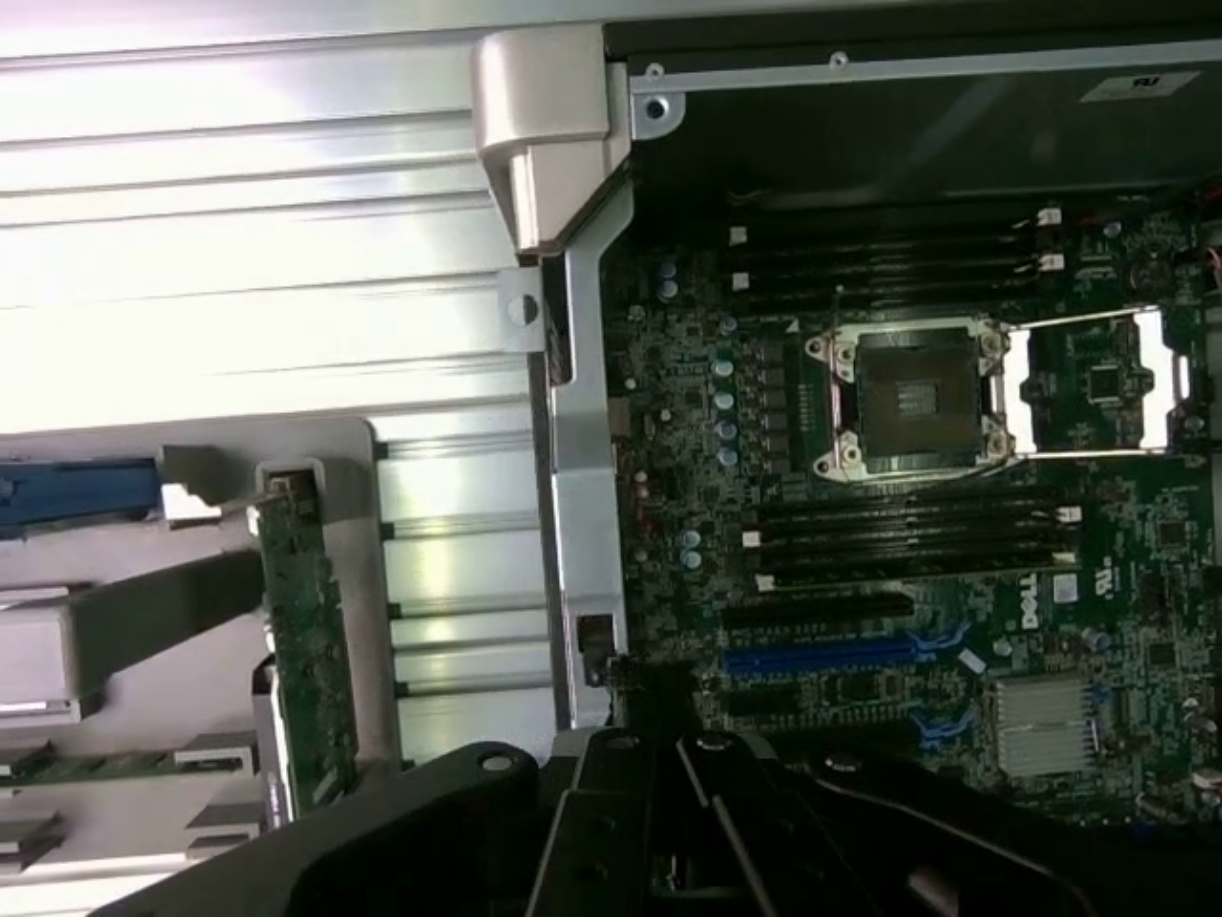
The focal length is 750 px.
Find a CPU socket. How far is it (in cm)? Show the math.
Location: (913, 390)
Endpoints: (829, 405), (996, 394)
Size in pixels = sqrt((996 - 829)^2 + (405 - 394)^2) = 167 px
True size ≈ 8.0 cm
Distance from the camera = focal length * true size / size in pixels = 750 * 8.0 / 167 = 35.9 cm
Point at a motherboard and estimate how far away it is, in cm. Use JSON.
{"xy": [913, 472], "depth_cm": 35.3}
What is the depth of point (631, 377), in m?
0.350
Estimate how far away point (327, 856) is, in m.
0.080
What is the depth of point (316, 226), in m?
0.364
